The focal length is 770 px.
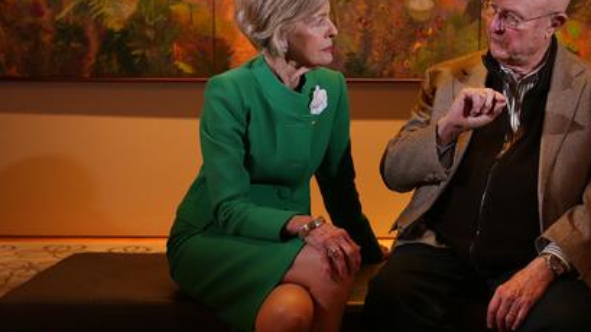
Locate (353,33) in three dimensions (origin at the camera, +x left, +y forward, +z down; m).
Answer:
(-0.36, 4.75, -0.82)

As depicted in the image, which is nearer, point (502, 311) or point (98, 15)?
point (502, 311)

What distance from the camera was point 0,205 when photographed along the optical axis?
16.8 ft

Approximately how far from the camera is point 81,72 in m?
4.90

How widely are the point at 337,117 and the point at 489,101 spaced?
0.60m

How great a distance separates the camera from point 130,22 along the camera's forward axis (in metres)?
4.82

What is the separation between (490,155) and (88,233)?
3582mm

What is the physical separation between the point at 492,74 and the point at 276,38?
0.61 metres

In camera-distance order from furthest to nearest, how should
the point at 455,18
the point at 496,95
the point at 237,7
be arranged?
the point at 455,18, the point at 237,7, the point at 496,95

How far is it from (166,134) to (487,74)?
10.4 feet

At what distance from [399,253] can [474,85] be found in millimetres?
508

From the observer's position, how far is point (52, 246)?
481 centimetres

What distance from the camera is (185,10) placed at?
4793 millimetres

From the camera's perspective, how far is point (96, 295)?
2.16 m

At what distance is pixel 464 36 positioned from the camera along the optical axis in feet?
15.5

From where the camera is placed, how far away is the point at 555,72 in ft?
6.72

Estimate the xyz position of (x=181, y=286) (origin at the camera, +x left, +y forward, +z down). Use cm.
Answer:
(32, 218, 34)

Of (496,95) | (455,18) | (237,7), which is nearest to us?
(496,95)

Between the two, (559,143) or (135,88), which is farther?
(135,88)

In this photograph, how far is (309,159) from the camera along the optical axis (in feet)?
7.32

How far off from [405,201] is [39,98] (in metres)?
2.44

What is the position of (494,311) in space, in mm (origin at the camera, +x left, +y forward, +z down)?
(-491, 1888, 358)
